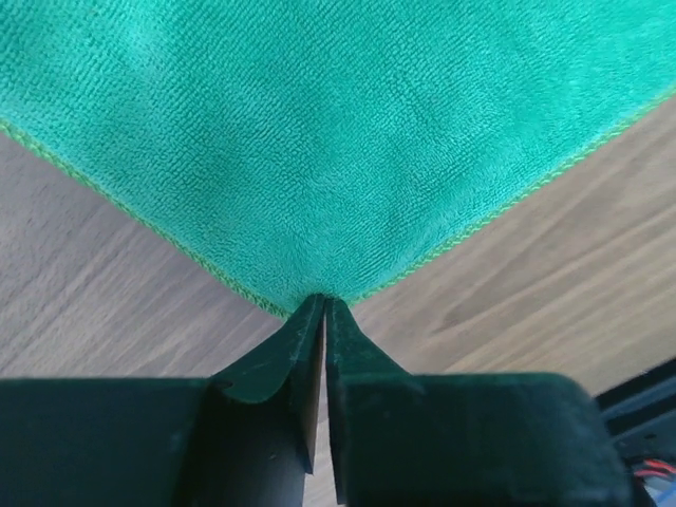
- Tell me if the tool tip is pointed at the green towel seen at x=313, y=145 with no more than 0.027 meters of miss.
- no
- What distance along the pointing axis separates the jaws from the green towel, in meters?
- roughly 0.017 meters
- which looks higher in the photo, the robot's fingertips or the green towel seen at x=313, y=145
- the green towel seen at x=313, y=145
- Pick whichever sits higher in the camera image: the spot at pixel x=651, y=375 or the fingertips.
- the fingertips
